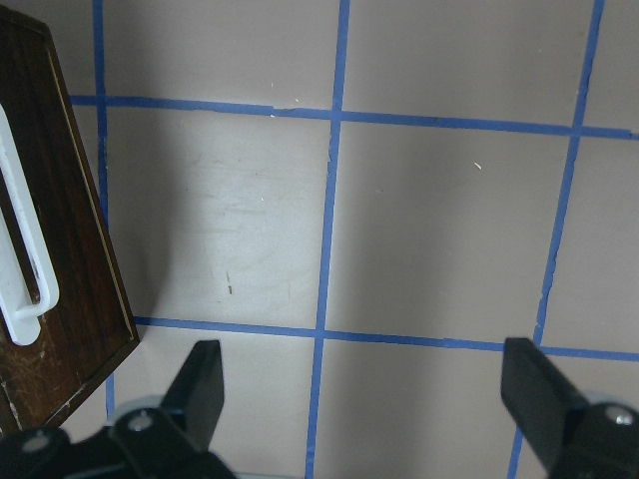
Lateral offset, tool tip to the white handle?
[A] left by 23.8 centimeters [B] right by 23.8 centimeters
A
Does the TCP fall short of the white handle after 40 centimeters along its heading?
[A] Yes [B] No
B
